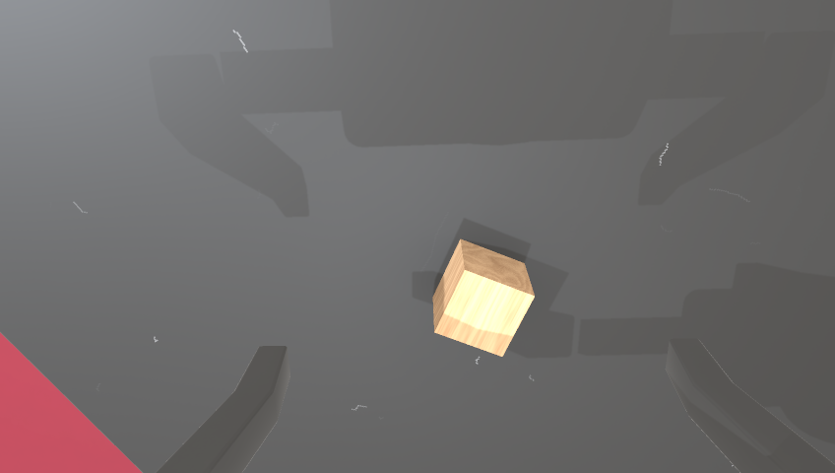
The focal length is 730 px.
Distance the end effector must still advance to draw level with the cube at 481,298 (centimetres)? 4 cm.
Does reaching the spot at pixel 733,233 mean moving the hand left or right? Right.
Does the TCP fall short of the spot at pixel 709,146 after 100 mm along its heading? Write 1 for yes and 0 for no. 0
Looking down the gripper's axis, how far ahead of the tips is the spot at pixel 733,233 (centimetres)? 7 cm.
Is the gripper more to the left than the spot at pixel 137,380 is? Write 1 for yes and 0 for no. 0
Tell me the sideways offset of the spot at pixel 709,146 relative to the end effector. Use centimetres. Right: 8 cm.
